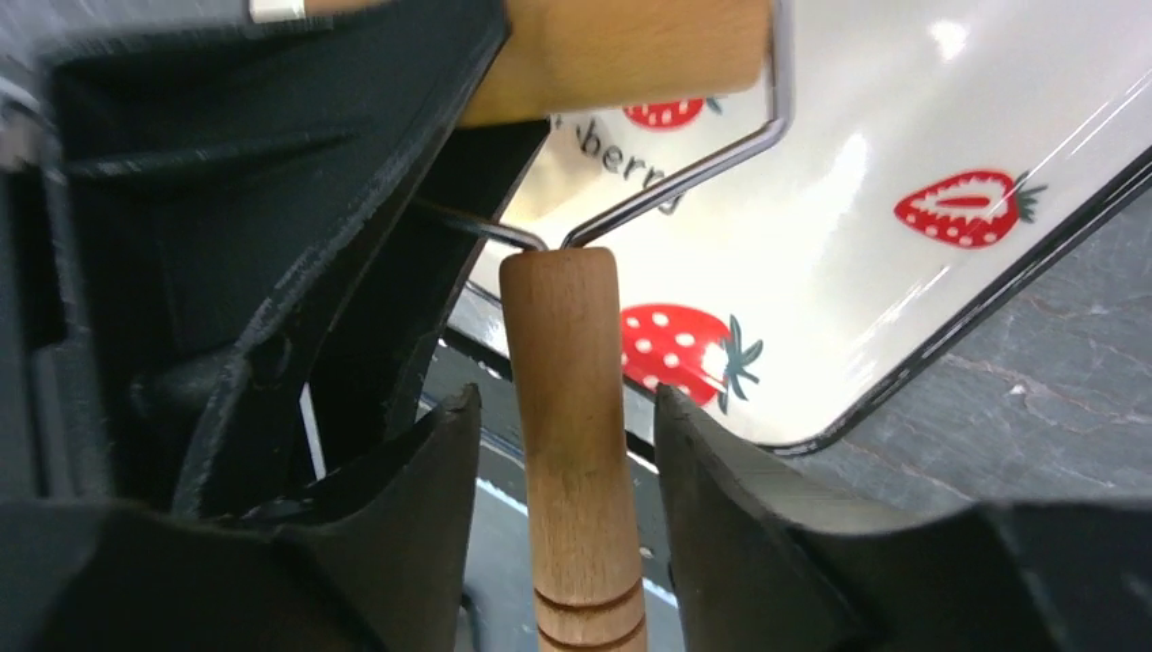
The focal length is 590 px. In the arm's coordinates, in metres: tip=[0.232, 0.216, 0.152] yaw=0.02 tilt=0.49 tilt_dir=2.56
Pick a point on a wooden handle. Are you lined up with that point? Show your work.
Wooden handle: pixel (557, 284)
Going straight down, the gripper lands at: (568, 395)
Error right in the image: about -0.001 m
Error up in the image: about 0.033 m
Image right, in the arm's axes = (cos(yaw), sin(yaw)) = (cos(0.02), sin(0.02)) = (1.000, 0.020)
Image up, in the arm's axes = (-sin(yaw), cos(yaw)) = (-0.020, 1.000)
Move = error right * image right + error up * image up = -0.001 * (1.000, 0.020) + 0.033 * (-0.020, 1.000) = (-0.002, 0.033) m
Goal = tip + move = (0.232, 0.216) + (-0.002, 0.033) = (0.230, 0.249) m
Length of the move = sqrt((-0.002)^2 + 0.033^2) = 0.033 m
Lined up (within 0.02 m)? 0.033 >= 0.02, so no
